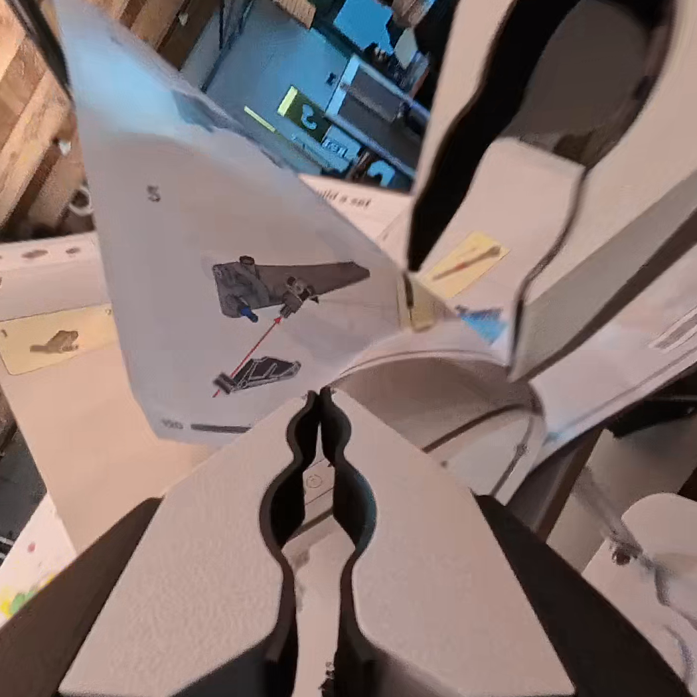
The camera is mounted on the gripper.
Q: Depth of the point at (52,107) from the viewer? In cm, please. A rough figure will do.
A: 516 centimeters.
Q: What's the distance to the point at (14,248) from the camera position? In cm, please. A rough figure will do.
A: 25 centimeters.
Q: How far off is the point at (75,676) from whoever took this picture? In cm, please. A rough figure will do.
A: 6 centimeters.
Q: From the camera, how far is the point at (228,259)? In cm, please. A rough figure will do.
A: 18 centimeters.
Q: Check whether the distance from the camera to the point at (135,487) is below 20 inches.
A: Yes.
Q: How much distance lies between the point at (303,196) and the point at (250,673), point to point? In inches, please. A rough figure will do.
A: 7 inches.
